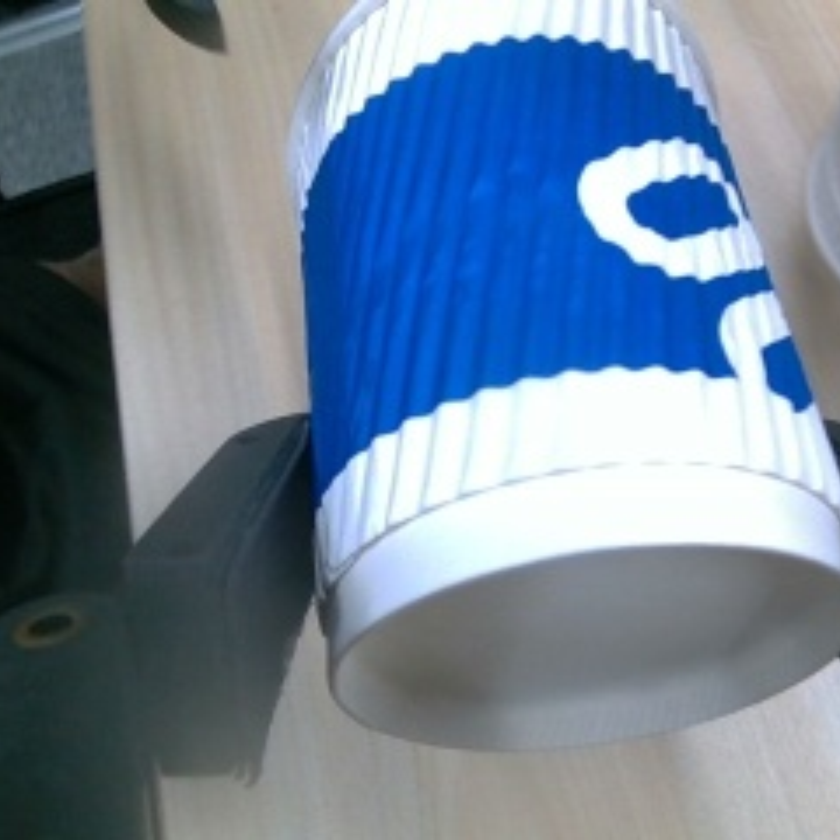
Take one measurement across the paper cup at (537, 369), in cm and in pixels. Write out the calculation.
Actual span ≈ 4.5 cm
Opposite edges: (314, 384), (792, 354)
Apparent span = sqrt((792 - 314)^2 + (384 - 354)^2) = 479 px
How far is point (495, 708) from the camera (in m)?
0.079
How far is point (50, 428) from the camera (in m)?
0.264
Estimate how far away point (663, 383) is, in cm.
6.0
